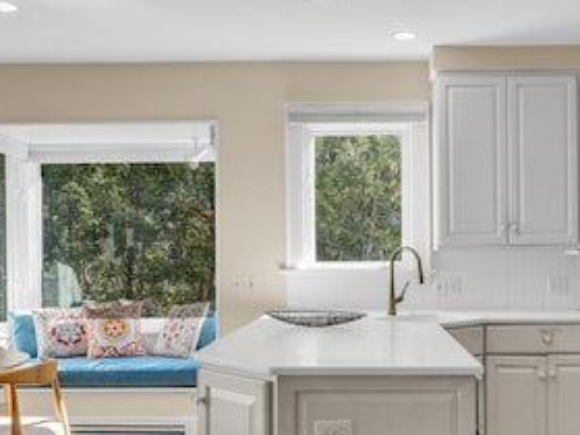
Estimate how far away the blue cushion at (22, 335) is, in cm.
540.2
